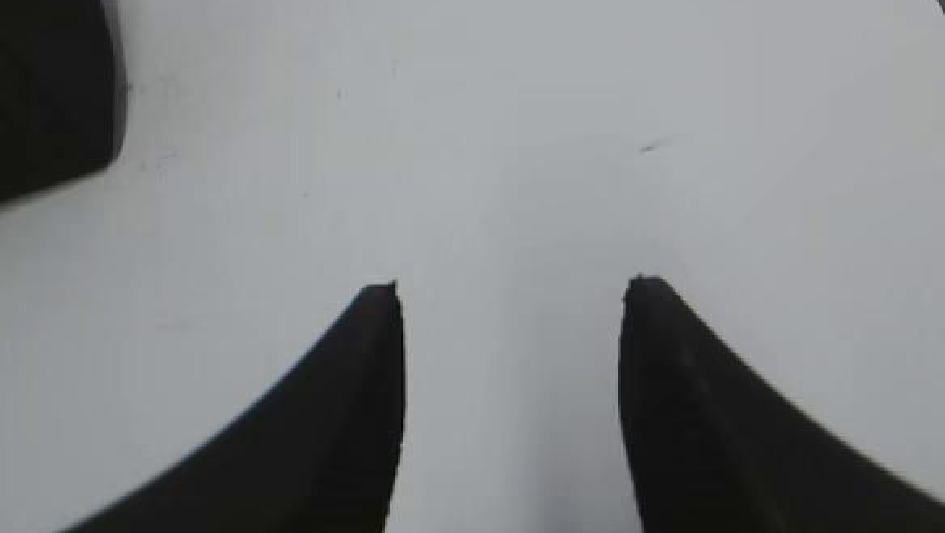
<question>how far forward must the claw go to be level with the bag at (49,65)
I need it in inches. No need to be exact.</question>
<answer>10</answer>
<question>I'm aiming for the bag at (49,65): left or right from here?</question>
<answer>left</answer>
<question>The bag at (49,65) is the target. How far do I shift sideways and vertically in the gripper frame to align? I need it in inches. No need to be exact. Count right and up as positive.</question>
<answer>-8, -1</answer>
